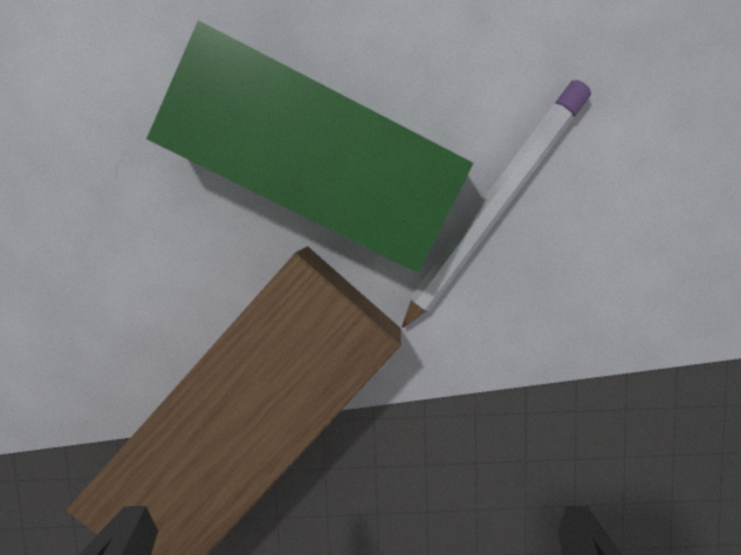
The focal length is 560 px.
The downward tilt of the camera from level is 82°.
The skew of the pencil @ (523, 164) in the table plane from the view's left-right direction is 54°.
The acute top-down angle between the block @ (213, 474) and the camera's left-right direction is 48°.
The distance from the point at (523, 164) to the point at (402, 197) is 5.1 cm.
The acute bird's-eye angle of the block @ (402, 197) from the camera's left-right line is 26°.
